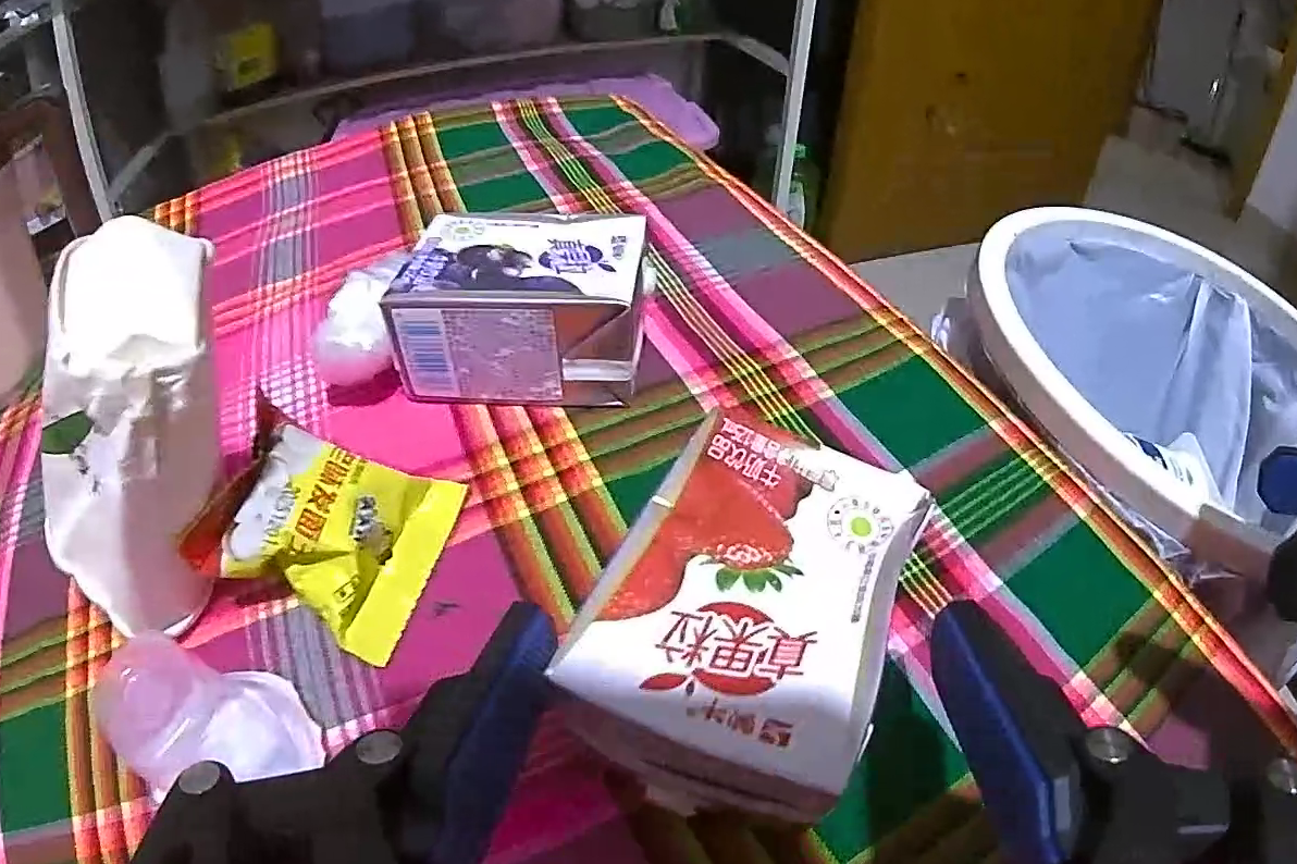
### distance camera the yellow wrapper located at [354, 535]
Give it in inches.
Roughly 5.0 inches from the viewpoint.

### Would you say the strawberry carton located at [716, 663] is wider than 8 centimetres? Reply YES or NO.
NO.

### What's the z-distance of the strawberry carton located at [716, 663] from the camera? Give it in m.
About 0.104 metres from the camera.

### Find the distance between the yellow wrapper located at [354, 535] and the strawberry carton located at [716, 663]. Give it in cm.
About 8.7 centimetres apart.

